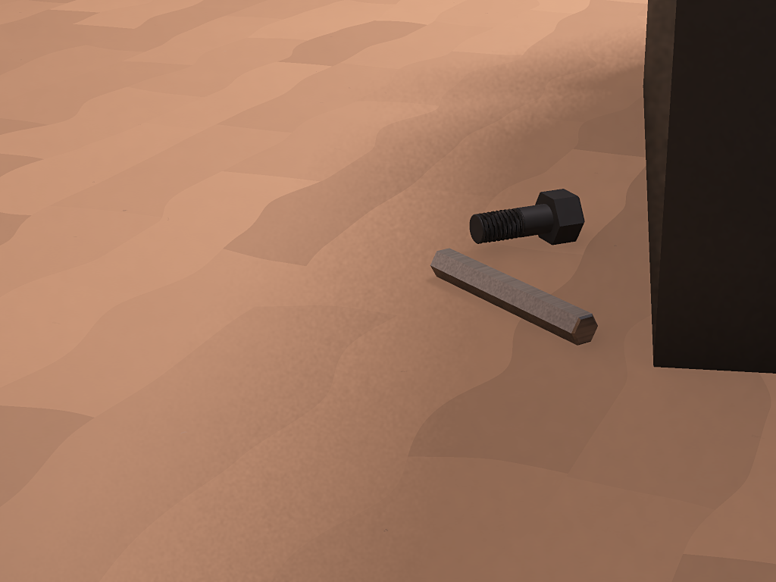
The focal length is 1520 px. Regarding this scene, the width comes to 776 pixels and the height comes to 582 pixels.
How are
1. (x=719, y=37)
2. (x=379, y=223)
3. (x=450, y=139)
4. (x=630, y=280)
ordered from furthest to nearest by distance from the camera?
1. (x=450, y=139)
2. (x=379, y=223)
3. (x=630, y=280)
4. (x=719, y=37)

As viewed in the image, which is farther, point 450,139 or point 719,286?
point 450,139

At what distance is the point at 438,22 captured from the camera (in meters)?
0.680

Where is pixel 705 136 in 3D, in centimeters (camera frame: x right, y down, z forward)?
(6.3, -3.1, 30.3)

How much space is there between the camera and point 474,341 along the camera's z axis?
1.103 ft

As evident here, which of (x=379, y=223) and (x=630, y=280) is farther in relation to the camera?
(x=379, y=223)

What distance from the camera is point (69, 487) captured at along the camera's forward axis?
274 mm

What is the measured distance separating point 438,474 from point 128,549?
0.059 meters

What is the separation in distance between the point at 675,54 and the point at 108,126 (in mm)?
262

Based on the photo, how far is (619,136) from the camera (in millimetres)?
497

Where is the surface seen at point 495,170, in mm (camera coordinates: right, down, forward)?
(33, -36, 461)

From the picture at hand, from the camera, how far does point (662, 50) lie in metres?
0.362

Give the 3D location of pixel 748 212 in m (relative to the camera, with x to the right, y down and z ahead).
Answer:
(0.073, -0.016, 0.307)

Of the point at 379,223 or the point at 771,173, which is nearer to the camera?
the point at 771,173

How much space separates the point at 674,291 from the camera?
315 mm

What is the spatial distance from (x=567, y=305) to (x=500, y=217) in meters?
0.057

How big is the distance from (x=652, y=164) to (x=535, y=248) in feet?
0.124

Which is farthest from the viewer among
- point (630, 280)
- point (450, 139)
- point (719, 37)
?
point (450, 139)

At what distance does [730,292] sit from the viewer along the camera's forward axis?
0.314 m

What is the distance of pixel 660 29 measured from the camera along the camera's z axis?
387 millimetres

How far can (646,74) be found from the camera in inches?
20.64

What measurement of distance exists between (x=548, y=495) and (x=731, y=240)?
0.243 feet

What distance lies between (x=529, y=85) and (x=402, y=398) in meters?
0.279
